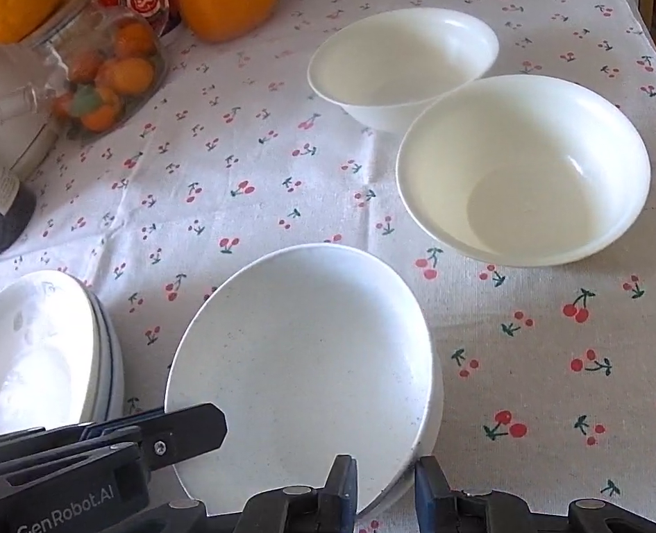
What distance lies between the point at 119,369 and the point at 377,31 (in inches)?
10.55

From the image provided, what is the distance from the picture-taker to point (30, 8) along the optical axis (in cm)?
34.7

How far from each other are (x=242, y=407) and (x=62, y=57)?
393 mm

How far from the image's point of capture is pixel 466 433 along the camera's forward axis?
0.20m

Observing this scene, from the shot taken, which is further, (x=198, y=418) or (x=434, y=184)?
(x=434, y=184)

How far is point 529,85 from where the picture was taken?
24.3cm

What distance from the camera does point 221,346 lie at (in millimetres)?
190

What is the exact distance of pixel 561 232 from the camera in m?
0.24

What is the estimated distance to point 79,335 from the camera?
268mm

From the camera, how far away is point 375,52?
0.34 metres

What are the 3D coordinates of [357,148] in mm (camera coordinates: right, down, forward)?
(18, -75, 323)

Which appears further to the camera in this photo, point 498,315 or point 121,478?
point 498,315

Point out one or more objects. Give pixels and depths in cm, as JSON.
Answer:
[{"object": "speckled white plate", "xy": [305, 361], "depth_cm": 18.6}]

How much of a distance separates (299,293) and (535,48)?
0.28 m

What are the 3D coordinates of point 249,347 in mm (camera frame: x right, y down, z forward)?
(-30, 30, 191)

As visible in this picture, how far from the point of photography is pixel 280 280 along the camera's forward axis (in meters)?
0.19

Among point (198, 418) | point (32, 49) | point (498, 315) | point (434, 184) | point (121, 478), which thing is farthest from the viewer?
point (32, 49)

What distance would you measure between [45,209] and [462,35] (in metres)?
0.37
